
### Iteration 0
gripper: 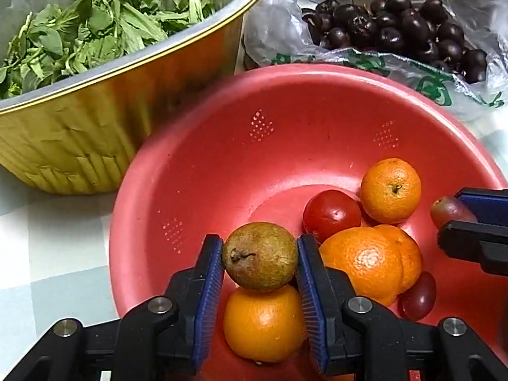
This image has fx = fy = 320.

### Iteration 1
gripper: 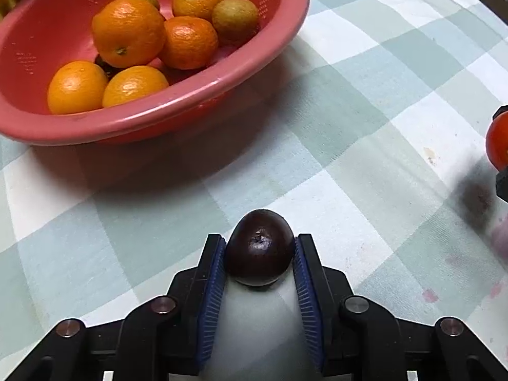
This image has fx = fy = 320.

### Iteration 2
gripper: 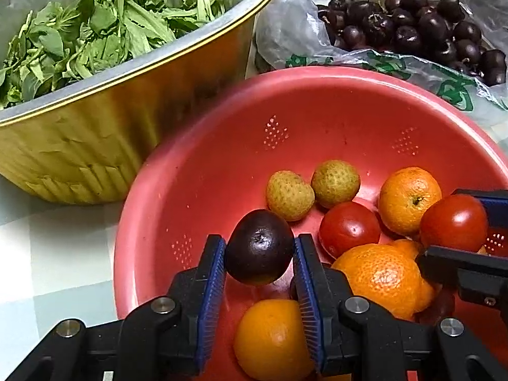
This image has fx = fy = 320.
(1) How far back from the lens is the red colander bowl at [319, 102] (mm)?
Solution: 166 mm.
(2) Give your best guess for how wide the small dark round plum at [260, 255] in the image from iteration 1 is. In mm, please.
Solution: 25 mm.
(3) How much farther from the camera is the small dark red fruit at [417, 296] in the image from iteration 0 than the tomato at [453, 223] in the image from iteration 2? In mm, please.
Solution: 25 mm.
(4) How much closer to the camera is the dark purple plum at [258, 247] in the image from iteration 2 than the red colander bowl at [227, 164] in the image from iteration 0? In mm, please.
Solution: 64 mm.
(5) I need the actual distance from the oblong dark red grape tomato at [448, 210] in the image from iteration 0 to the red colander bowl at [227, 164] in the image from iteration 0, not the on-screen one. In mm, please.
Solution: 115 mm.
